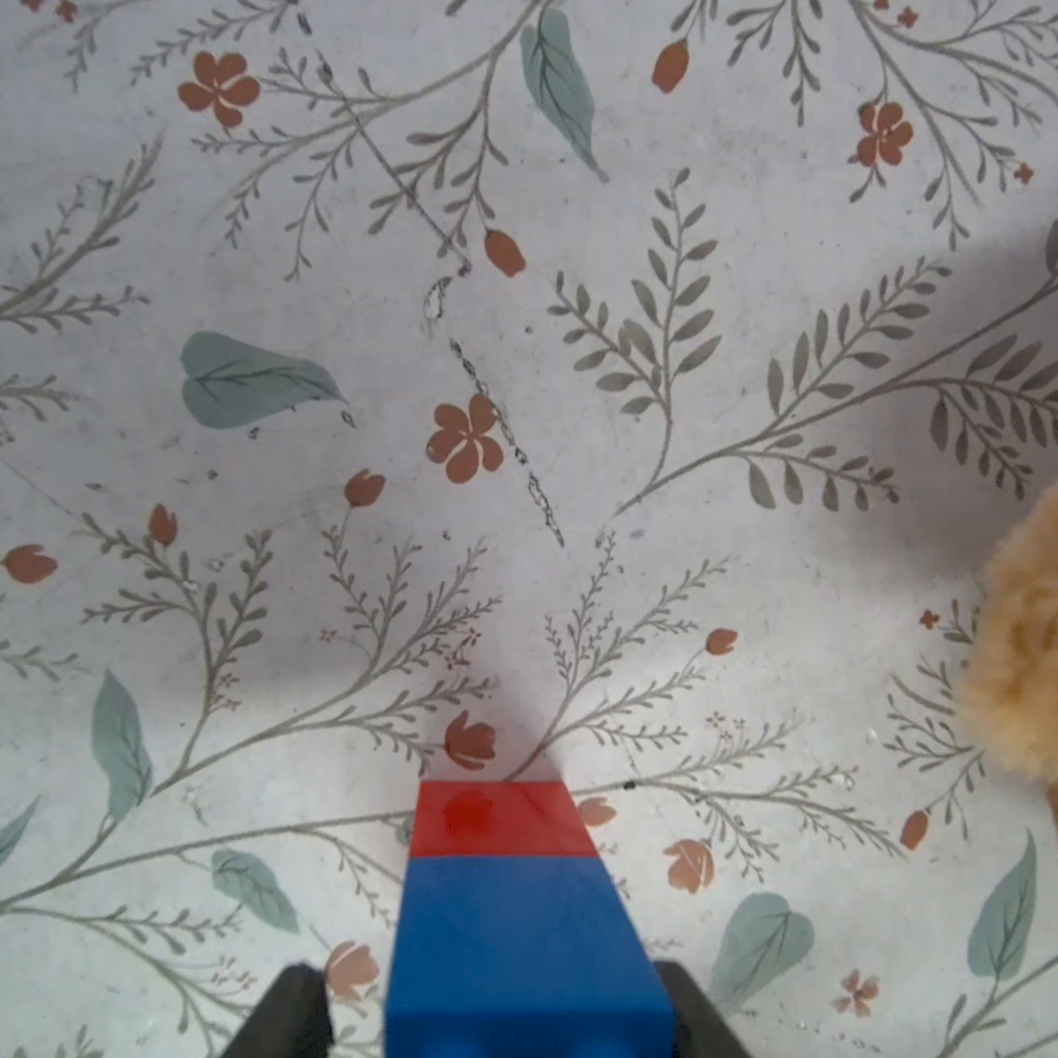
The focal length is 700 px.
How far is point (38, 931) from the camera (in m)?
0.15
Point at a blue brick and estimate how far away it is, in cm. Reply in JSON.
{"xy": [529, 1006], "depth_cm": 7.4}
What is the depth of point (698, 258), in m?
0.14
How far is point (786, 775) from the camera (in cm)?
15.1
